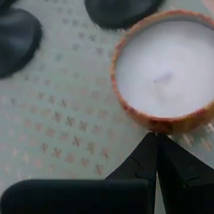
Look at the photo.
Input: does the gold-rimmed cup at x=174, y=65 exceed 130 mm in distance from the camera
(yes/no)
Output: No.
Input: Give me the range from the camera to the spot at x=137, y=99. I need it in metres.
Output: About 0.099 m.
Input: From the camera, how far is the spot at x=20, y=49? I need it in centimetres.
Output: About 17.0 cm.
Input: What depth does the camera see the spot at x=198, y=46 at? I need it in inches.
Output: About 3.8 in.
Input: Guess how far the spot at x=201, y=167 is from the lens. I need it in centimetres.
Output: About 6.2 cm.
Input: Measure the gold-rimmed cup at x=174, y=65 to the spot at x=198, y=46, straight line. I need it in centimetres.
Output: About 1.6 cm.
